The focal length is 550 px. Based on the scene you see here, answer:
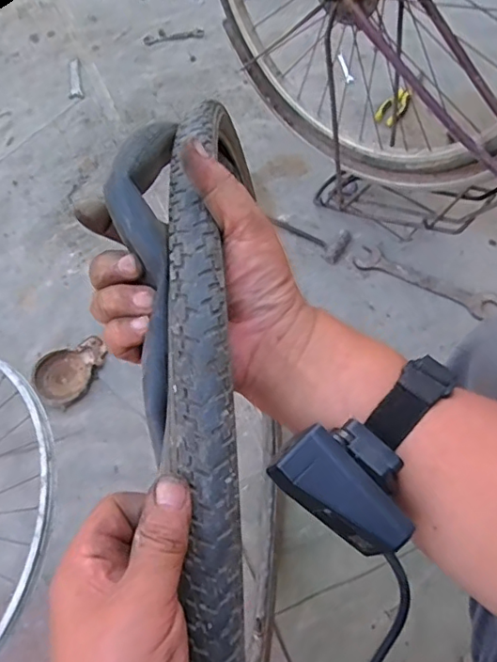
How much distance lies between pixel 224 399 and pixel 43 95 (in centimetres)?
129.7

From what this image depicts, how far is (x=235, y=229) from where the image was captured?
0.993ft

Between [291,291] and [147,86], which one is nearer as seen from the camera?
[291,291]

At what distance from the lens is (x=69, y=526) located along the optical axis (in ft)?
2.75

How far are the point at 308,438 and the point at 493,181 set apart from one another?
788 millimetres

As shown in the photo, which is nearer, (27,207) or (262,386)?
(262,386)

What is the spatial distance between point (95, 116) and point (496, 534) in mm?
1266

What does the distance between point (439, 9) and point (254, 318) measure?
719mm

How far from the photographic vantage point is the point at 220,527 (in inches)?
10.24

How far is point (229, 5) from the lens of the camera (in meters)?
1.00

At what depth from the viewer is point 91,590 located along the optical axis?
243mm

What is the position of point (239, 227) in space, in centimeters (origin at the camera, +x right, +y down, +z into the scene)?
(-0.5, -5.6, 30.0)

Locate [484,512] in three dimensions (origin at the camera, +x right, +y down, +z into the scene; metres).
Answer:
(0.111, 0.085, 0.258)

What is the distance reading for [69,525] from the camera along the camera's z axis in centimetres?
84.2

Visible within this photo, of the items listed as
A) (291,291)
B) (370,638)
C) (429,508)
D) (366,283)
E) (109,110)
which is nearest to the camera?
(429,508)

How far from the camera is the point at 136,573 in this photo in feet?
0.77

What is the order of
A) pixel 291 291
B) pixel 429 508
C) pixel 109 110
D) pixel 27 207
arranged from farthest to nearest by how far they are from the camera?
pixel 109 110, pixel 27 207, pixel 291 291, pixel 429 508

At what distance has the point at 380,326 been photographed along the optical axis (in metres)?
1.00

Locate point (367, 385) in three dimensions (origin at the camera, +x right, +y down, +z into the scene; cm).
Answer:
(6.3, 2.8, 29.1)

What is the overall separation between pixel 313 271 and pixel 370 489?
2.729 ft

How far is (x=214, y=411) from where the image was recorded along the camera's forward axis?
0.27 metres

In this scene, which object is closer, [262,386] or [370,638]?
[262,386]

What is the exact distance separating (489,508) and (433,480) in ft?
0.09
